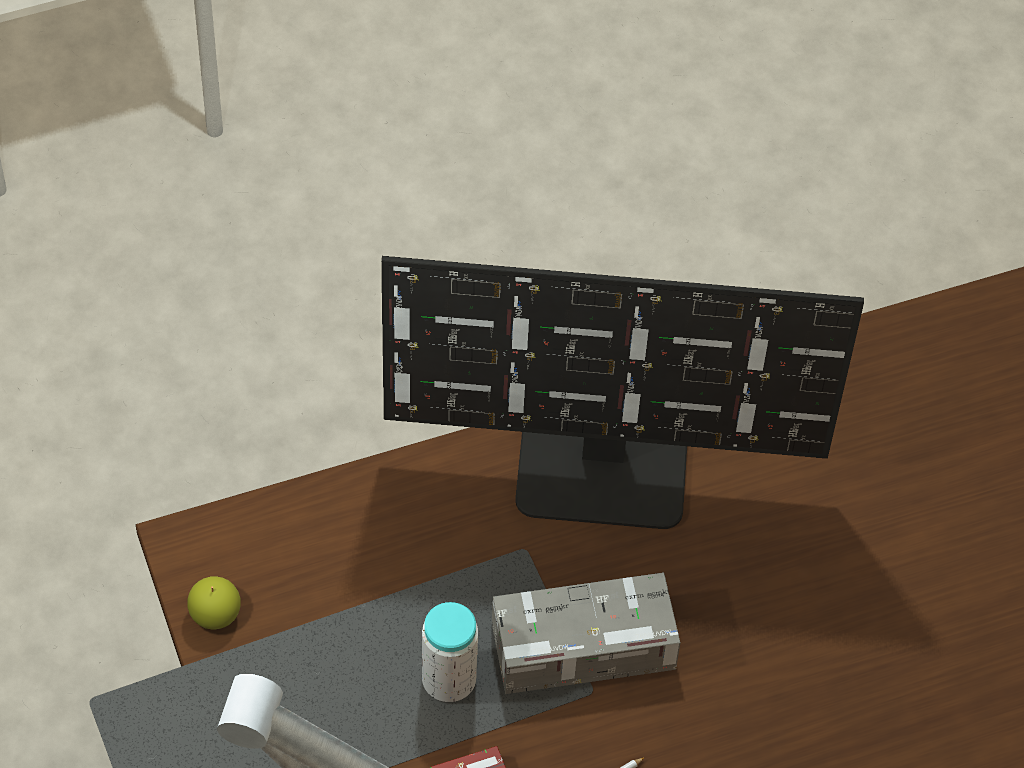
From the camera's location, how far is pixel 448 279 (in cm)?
343.7

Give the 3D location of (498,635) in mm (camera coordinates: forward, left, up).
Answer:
(3583, 17, -315)

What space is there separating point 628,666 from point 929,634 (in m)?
0.396

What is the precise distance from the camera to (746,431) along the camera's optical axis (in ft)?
12.025

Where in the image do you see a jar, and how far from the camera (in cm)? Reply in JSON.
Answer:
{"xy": [449, 652], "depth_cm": 347.6}

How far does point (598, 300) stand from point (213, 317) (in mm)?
1367

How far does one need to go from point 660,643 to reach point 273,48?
1.799m

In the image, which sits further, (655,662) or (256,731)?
(655,662)

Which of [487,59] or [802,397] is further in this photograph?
[487,59]

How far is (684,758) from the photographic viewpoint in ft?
11.665

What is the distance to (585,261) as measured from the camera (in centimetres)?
476.1

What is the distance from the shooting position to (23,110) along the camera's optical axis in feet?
16.073

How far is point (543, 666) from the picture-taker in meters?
3.548

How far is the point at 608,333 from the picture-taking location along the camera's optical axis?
11.499 feet

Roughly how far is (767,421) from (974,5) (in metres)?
1.693

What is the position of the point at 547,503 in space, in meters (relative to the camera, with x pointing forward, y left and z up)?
(3.738, -0.046, -0.156)

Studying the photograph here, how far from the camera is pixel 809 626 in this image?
3661 millimetres

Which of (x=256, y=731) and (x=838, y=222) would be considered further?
(x=838, y=222)
